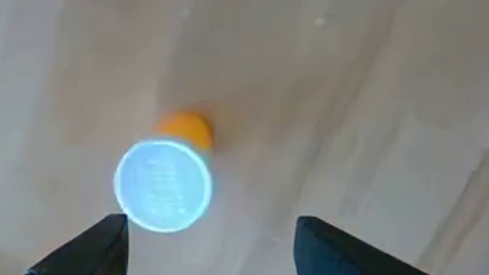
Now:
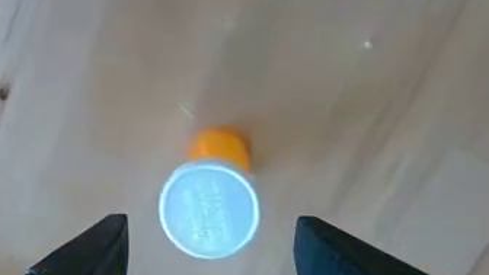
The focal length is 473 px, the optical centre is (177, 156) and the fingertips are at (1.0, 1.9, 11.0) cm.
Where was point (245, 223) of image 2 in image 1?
[198, 196]
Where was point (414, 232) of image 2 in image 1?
[378, 202]
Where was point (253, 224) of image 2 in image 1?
[206, 197]
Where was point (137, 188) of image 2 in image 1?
[103, 174]
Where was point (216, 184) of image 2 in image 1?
[168, 159]
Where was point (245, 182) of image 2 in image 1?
[195, 157]
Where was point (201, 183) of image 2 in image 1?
[153, 159]
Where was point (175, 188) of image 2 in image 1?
[128, 164]
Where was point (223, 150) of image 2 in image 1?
[182, 131]
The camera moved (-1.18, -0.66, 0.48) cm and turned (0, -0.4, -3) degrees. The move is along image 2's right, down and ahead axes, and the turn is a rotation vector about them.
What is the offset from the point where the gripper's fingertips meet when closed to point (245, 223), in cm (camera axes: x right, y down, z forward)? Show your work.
In image 1: (198, 196)
Lens distortion: small
With the camera's turn undone = (198, 196) rotated by (0, 0.4, 3) degrees = (199, 197)
Shift in x = 199 - 245 = -46 px
Pixels from centre = 199 - 177 = 22 px
Depth = (focal length * move right - pixels from centre * move ahead) / shift = (473 * (-1.18) - 22 * 0.48) / (-46) = (-558.14 - 10.56) / (-46) = -568.7 / (-46) = 12.4 cm
Right of the camera = (x - centre x) * depth / focal length = (245 - 177) * 12.4 / 473 = 1.8 cm
Down from the camera = (y - centre y) * depth / focal length = (223 - 156) * 12.4 / 473 = 1.8 cm
Offset = (right, down, depth) - fingertips = (1.8, 1.8, 12.4) - (1.0, 1.9, 11.0) = (0.8, -0.1, 1.4) cm
Would the fingertips close on that exact spot? maybe
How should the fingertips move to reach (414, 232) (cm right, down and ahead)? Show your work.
In image 1: (378, 202)
Lens distortion: small
With the camera's turn undone = (378, 202) rotated by (0, 0.4, 3) degrees = (379, 213)
Shift in x = 379 - 414 = -35 px
Pixels from centre = 379 - 177 = 202 px
Depth = (focal length * move right - pixels from centre * move ahead) / shift = (473 * (-1.18) - 202 * 0.48) / (-35) = (-558.14 - 96.96) / (-35) = -655.1 / (-35) = 18.7 cm
Right of the camera = (x - centre x) * depth / focal length = (414 - 177) * 18.7 / 473 = 9.4 cm
Down from the camera = (y - centre y) * depth / focal length = (232 - 156) * 18.7 / 473 = 3.0 cm
Offset = (right, down, depth) - fingertips = (9.4, 3.0, 18.7) - (1.0, 1.9, 11.0) = (8.4, 1.1, 7.7) cm
Would the fingertips close on that exact spot? no
